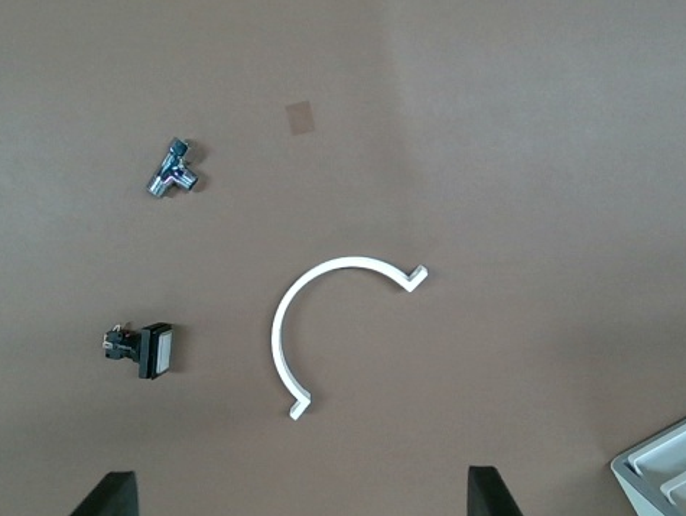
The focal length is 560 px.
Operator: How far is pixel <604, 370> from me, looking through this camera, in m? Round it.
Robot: 0.58 m
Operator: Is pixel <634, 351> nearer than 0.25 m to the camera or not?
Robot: no
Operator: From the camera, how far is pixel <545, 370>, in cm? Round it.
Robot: 58 cm
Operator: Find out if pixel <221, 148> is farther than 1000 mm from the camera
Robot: no
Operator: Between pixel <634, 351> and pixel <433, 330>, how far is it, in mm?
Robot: 213 mm
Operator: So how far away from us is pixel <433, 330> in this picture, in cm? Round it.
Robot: 57 cm
